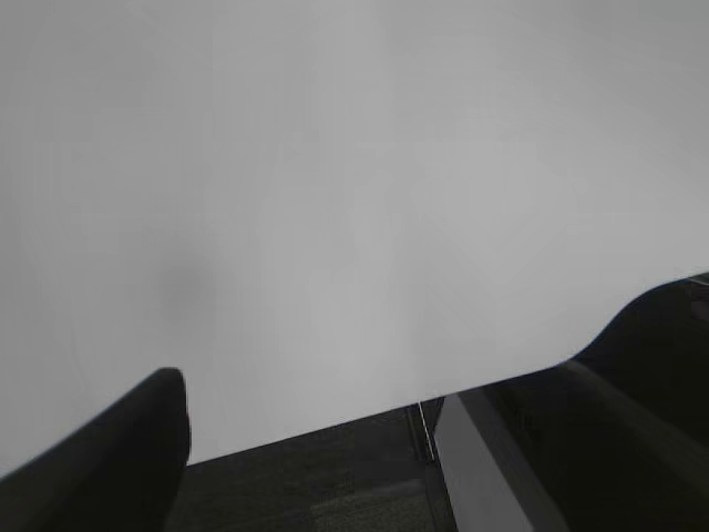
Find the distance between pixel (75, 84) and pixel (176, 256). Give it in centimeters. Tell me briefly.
In the real scene, pixel (75, 84) and pixel (176, 256) are separated by 9.6 centimeters, point to point.
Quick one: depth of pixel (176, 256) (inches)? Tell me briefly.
Pixel (176, 256) lies at roughly 10.6 inches from the camera.
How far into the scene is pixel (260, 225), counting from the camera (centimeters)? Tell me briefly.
Pixel (260, 225) appears at a camera distance of 26.6 centimeters.
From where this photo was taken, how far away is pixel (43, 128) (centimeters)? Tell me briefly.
Pixel (43, 128) sits 26.7 centimeters from the camera.
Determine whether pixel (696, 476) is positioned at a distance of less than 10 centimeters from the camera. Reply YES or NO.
YES.
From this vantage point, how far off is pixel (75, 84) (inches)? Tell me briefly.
The camera is separated from pixel (75, 84) by 10.5 inches.
